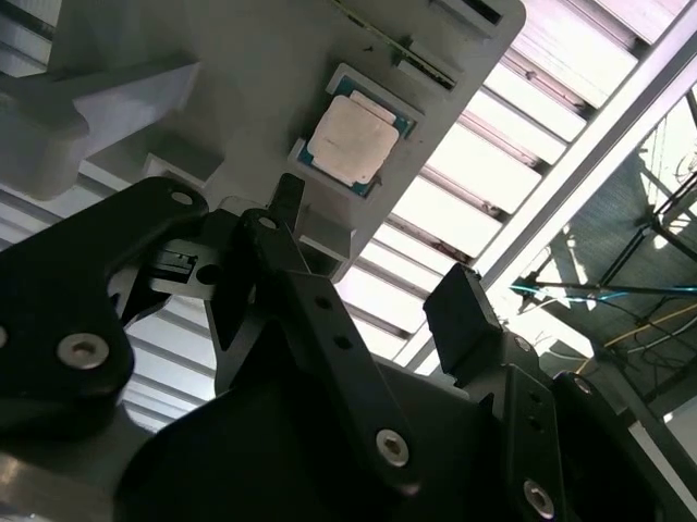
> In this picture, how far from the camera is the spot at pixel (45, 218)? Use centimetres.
That's 29.9 cm.
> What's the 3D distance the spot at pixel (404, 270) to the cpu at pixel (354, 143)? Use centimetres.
Estimated: 10.7 cm.
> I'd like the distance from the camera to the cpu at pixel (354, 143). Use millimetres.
The cpu at pixel (354, 143) sits about 248 mm away.
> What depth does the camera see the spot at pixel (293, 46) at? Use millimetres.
Roughly 238 mm.
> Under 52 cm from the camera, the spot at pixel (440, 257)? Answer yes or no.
Yes
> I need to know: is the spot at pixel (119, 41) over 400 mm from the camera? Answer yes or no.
No
